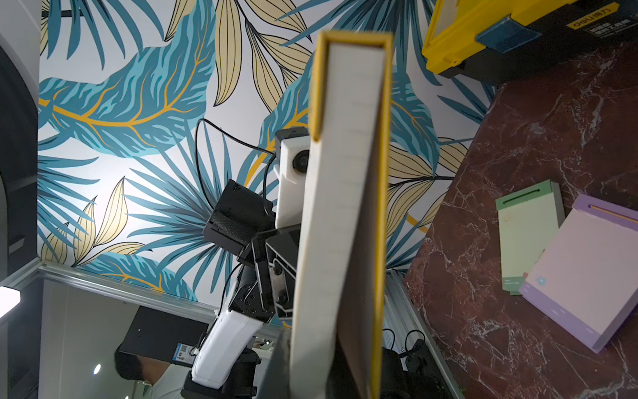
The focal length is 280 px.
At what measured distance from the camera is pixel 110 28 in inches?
21.01

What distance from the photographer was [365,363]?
0.252 ft

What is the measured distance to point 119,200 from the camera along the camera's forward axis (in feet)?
2.19

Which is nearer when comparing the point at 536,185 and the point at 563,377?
the point at 563,377

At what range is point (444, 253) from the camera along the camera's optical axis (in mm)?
624

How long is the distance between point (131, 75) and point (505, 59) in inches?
28.77

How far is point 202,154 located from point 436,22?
56.2 centimetres

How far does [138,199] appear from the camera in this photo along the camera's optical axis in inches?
26.43

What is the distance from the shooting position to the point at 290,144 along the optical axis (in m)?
0.22

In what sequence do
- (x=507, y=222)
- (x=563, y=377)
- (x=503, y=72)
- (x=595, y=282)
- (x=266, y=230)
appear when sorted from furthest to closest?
(x=503, y=72) → (x=507, y=222) → (x=563, y=377) → (x=595, y=282) → (x=266, y=230)

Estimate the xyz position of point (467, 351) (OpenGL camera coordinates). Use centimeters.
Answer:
(25.5, -24.3, -50.4)

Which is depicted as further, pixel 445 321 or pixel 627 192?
pixel 445 321

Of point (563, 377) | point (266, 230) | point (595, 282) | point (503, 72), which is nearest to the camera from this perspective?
point (266, 230)

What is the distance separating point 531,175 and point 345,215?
0.54 metres

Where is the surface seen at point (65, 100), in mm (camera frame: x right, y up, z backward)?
(-562, 205, -573)

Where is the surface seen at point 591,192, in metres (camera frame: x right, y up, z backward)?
(0.361, 0.010, -0.389)

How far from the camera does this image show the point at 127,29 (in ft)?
1.77

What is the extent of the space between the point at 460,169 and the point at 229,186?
54.2 cm

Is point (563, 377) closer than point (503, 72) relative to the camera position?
Yes

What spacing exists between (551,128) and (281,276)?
49.1 cm

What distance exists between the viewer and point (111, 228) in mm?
695

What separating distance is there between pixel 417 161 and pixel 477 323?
35.0 centimetres

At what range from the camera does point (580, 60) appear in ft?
1.45
